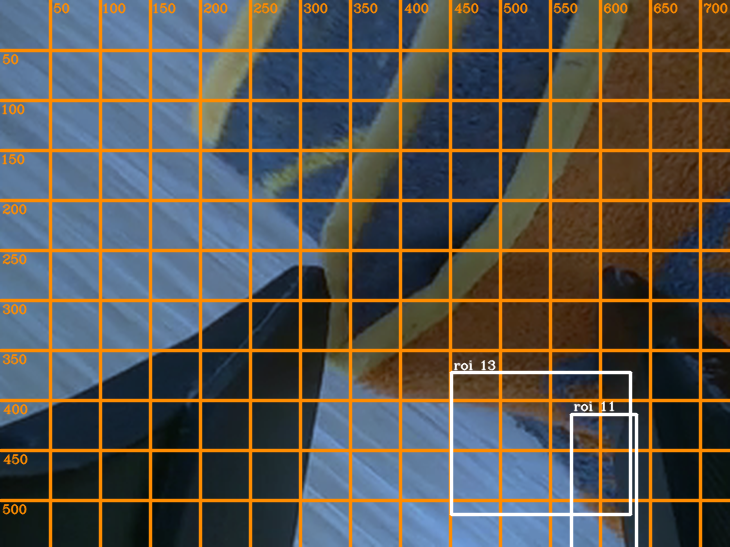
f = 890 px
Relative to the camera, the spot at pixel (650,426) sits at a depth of 0.110 meters.
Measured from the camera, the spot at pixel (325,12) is 0.161 meters away.
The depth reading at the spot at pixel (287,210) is 0.184 meters.
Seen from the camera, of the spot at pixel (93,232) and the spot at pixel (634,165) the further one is the spot at pixel (93,232).
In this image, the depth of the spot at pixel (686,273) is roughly 0.130 meters.
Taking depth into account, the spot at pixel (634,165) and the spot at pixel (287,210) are 0.080 meters apart.
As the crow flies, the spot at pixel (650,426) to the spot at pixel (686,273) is 0.030 meters.
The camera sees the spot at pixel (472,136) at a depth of 0.134 meters.
